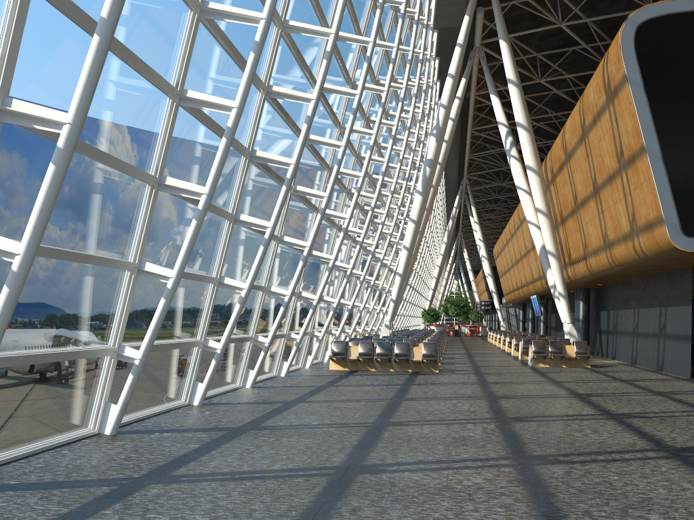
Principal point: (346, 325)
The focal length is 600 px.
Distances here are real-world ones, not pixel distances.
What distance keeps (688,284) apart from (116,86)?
15.6 meters

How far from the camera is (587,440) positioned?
763 cm

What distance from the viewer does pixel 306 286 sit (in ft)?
54.5

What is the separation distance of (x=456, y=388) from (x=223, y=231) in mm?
6216

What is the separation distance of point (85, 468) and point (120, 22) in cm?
460

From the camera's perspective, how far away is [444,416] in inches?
373

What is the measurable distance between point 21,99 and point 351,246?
1590 cm

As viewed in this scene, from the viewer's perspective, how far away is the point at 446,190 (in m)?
57.7

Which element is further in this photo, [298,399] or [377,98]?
[377,98]

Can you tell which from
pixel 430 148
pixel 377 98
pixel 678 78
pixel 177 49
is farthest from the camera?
pixel 430 148

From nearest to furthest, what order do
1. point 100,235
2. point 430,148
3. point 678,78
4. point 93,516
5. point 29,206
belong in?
point 93,516 → point 29,206 → point 100,235 → point 678,78 → point 430,148

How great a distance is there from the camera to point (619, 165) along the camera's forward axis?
48.7ft

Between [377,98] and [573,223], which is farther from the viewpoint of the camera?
[573,223]

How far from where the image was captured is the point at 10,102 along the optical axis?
4.92 metres

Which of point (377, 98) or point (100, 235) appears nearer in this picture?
point (100, 235)

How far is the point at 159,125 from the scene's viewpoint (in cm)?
742

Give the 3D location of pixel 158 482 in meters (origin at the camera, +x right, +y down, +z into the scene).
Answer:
(-1.73, 1.45, 5.49)

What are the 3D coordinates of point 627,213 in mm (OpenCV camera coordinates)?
(7100, -2813, 15101)

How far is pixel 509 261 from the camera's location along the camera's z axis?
42045 mm

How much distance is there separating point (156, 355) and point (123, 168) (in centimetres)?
313

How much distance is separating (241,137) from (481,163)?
168 feet

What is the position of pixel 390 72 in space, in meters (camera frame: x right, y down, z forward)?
(1.09, -6.40, 15.12)

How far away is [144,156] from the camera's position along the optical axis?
7.28m
